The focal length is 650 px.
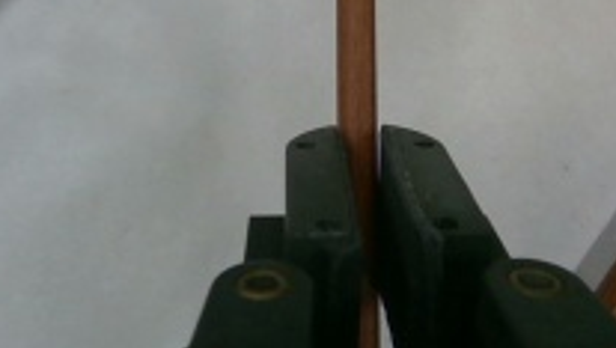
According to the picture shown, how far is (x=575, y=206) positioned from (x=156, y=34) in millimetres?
103

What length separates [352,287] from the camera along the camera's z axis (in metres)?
0.074

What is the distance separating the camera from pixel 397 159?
9.0 centimetres

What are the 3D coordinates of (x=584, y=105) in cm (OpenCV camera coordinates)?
(6.4, -1.6, 14.8)

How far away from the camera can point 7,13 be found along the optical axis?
145 mm

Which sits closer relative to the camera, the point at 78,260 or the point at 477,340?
the point at 477,340

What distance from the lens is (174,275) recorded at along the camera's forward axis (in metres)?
0.143

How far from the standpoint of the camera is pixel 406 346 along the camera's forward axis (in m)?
0.082

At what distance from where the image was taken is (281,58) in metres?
0.147

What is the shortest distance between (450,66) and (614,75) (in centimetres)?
3.8

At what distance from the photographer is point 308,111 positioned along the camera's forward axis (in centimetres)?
14.6

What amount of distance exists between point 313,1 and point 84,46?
5.4 cm

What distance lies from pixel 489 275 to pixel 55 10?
0.118 metres

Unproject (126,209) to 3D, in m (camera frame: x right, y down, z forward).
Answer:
(-0.040, 0.008, 0.144)

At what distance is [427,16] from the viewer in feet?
0.486

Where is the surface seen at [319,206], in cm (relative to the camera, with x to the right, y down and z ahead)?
(0.1, 0.4, 8.0)

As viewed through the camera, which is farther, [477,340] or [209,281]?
[209,281]

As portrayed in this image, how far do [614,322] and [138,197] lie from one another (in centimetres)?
10.5

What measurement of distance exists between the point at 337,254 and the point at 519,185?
8.6 centimetres

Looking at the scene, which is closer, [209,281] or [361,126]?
[361,126]

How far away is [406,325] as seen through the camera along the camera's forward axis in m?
0.082
